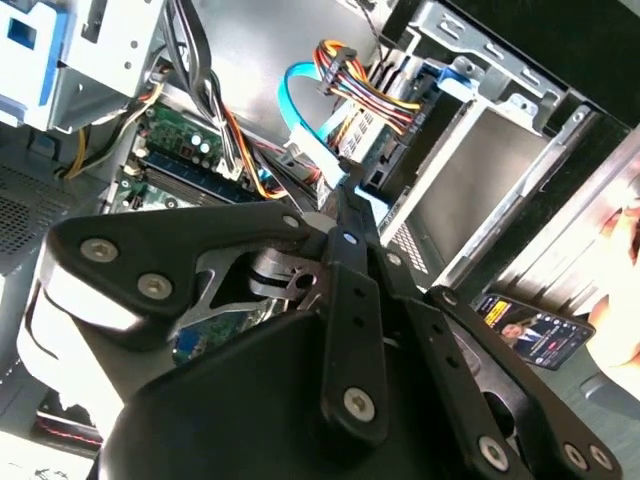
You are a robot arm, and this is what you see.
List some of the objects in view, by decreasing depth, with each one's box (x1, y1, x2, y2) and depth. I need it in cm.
- black smartphone: [476, 294, 595, 370]; 47.5 cm
- green circuit board: [173, 312, 247, 365]; 44.8 cm
- green circuit board: [110, 175, 195, 213]; 36.6 cm
- green circuit board: [147, 104, 223, 170]; 34.1 cm
- multicolored wire bundle: [161, 0, 289, 199]; 22.6 cm
- multicolored wire bundle: [313, 40, 420, 134]; 19.4 cm

